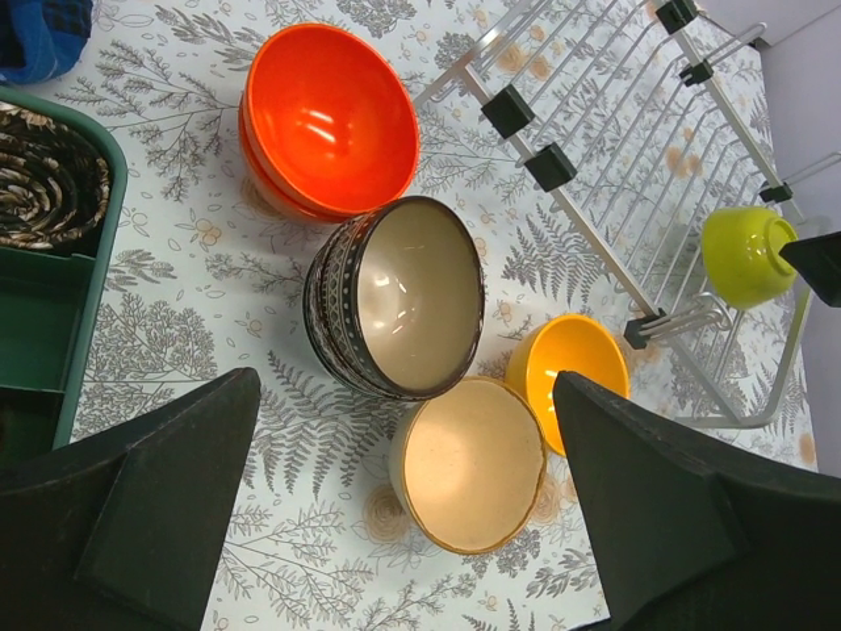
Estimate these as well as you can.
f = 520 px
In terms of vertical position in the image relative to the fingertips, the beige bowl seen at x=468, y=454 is further down.
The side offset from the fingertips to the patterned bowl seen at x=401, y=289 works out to 0.005 metres to the left.
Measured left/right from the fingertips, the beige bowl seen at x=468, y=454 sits 0.044 metres to the right.
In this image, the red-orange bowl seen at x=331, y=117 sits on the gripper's left.
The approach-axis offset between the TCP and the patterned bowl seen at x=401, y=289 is 0.148 metres.
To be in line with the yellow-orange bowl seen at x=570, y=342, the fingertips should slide 0.132 metres to the right.
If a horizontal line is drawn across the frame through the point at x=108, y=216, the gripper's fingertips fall below it.
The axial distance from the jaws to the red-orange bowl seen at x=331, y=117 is 0.224 metres.
